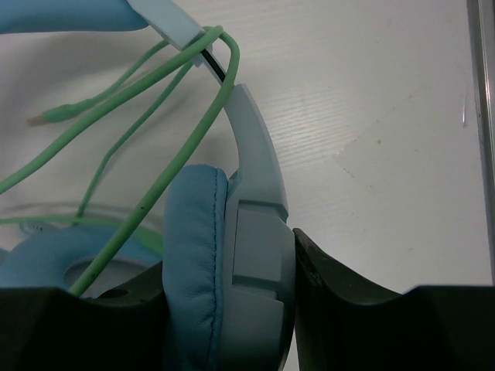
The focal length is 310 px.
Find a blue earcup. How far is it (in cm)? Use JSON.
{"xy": [195, 209], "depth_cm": 9.0}
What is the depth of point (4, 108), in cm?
20.2
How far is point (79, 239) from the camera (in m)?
0.187
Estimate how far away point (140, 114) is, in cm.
20.6
